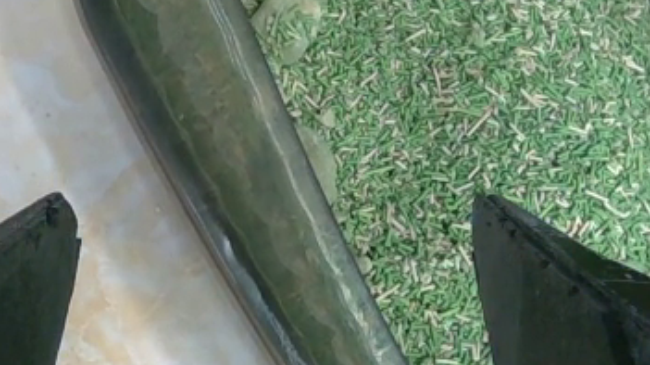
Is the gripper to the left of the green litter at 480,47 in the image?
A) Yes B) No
A
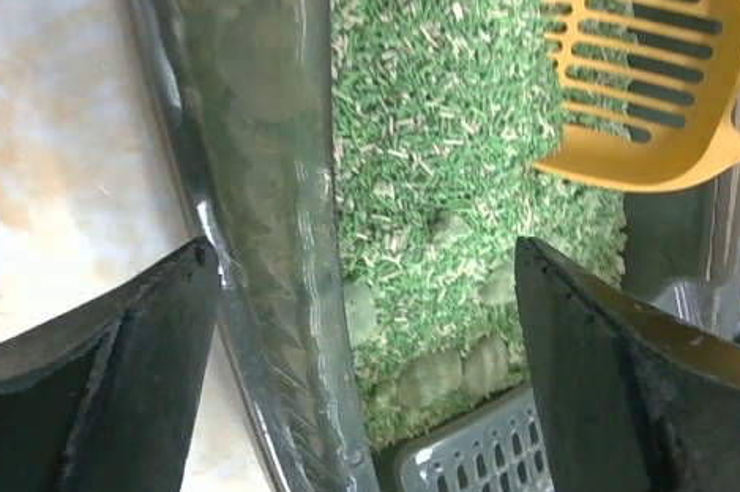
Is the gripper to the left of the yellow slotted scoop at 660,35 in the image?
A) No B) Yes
B
